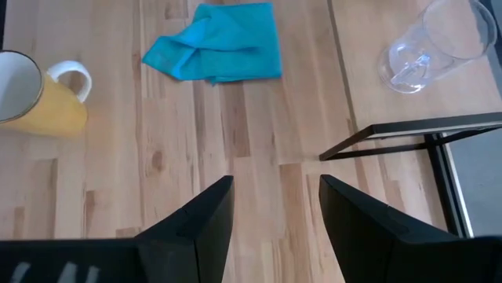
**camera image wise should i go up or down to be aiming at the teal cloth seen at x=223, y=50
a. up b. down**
a.

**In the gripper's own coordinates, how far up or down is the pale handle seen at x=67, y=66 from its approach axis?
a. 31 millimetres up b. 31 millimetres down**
a.

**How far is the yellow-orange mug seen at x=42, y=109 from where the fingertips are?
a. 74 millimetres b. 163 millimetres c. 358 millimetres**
c.

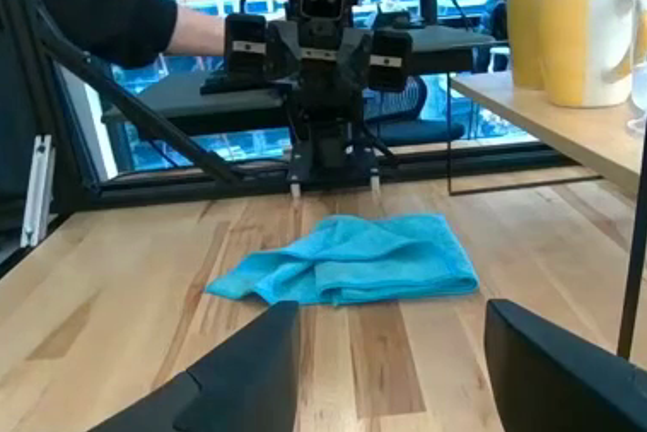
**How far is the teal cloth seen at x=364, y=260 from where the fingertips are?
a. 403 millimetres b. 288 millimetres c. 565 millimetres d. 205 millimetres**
a.

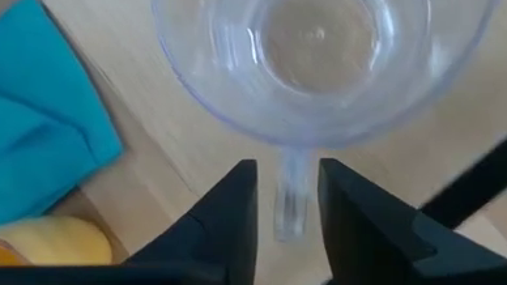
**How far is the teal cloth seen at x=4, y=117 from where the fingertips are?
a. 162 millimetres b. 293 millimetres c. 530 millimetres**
b.

